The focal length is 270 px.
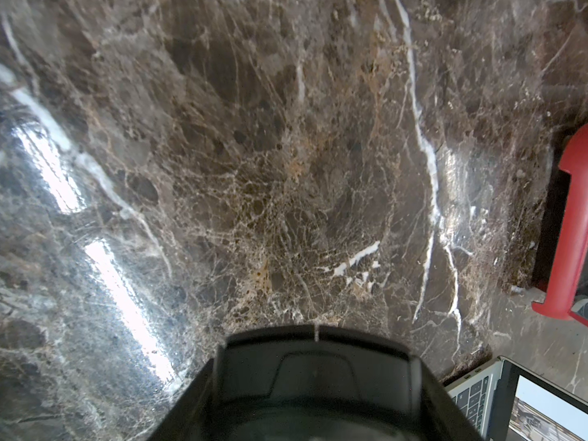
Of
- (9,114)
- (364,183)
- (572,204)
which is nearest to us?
(9,114)

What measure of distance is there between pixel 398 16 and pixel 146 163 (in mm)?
149

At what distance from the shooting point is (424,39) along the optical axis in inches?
6.01

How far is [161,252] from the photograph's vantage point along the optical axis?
14.5 centimetres

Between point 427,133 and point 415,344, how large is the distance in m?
0.173

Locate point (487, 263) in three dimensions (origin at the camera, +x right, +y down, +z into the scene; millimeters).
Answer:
(177, 37, 238)

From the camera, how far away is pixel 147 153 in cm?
12.9

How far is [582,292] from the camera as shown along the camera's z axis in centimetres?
22.4

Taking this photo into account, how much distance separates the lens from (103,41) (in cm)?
11.2

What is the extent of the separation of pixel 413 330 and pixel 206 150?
0.215 m

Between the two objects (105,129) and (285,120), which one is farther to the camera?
(285,120)

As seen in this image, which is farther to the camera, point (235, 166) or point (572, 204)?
point (572, 204)

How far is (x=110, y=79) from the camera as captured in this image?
0.383 feet

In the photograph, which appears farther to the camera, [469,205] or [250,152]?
[469,205]

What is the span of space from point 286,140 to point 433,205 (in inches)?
4.80

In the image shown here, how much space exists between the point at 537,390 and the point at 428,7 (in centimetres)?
35.0

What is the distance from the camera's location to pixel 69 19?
0.107m

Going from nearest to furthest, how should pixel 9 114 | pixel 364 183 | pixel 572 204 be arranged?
pixel 9 114 → pixel 364 183 → pixel 572 204

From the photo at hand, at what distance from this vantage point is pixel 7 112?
11.1 cm

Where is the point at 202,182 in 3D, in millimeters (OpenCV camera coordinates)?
(-46, -18, 140)

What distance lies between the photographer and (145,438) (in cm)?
17.8

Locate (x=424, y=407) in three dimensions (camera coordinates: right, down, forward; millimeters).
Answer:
(36, 48, 74)

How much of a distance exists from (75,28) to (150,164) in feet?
0.171
